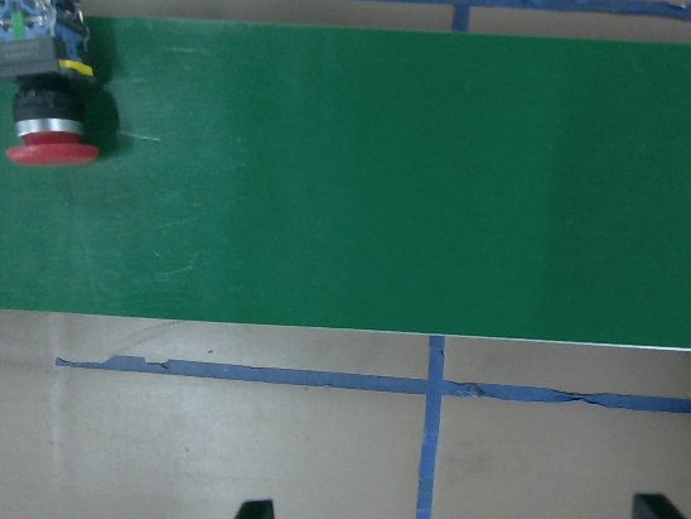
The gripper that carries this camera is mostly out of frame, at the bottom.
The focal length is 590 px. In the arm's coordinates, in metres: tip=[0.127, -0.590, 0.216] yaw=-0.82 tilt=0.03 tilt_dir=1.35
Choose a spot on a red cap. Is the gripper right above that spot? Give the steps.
Red cap: pixel (46, 147)
Spot straight below the gripper: (434, 363)
Offset right in the picture ~ -0.187 m
Offset up in the picture ~ 0.127 m
Picture right, in the arm's axes = (cos(yaw), sin(yaw)) = (cos(-0.82), sin(-0.82)) = (0.682, -0.731)
Picture up, in the arm's axes = (-sin(yaw), cos(yaw)) = (0.731, 0.682)
Move = offset right * picture right + offset up * picture up = -0.187 * (0.682, -0.731) + 0.127 * (0.731, 0.682) = (-0.035, 0.223) m
New position = tip + move = (0.127, -0.590) + (-0.035, 0.223) = (0.092, -0.367) m
Length of the move = sqrt((-0.035)**2 + 0.223**2) = 0.226 m
Lined up (within 0.02 m)? 0.226 >= 0.02, so no
